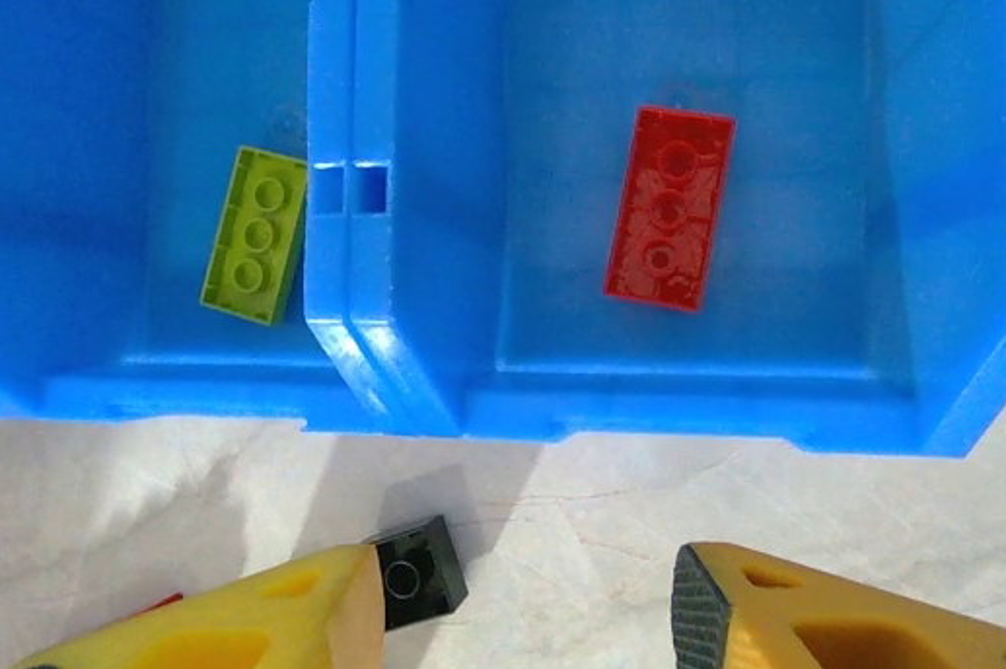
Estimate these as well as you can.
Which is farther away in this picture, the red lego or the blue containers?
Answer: The red lego
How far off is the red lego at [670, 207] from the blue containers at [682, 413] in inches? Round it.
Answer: 3 in
